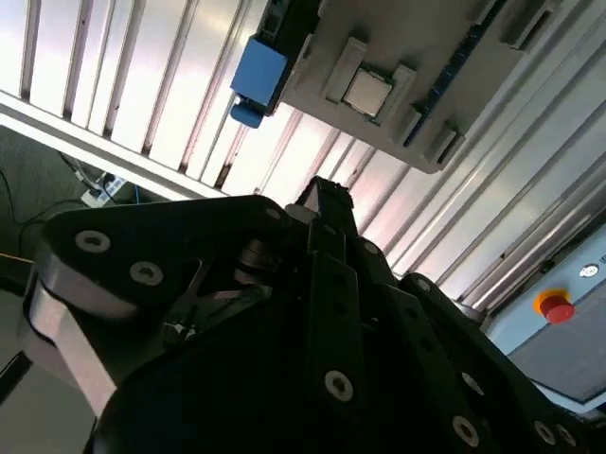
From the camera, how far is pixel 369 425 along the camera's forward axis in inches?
2.65

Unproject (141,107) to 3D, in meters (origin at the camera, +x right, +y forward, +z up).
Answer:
(-0.153, 0.358, 0.113)

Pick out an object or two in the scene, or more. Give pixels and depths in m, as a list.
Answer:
- blue block (257, 72): 0.184 m

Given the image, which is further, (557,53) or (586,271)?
(586,271)

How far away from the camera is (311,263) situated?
0.096 metres

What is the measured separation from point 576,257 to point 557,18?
0.227 meters

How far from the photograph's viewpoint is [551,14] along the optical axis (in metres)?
0.280

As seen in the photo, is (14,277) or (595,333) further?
(14,277)

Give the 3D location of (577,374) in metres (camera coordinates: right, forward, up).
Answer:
(0.351, 0.472, -0.189)

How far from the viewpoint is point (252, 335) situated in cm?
7.5

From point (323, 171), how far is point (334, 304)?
30.8cm

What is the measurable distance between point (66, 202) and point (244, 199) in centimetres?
155.4

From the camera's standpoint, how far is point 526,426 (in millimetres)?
78

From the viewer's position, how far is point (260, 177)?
1.281 ft

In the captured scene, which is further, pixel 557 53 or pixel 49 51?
pixel 49 51

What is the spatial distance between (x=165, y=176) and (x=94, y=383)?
35.4 centimetres

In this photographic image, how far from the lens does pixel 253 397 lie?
0.207ft

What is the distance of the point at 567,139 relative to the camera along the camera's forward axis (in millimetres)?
352
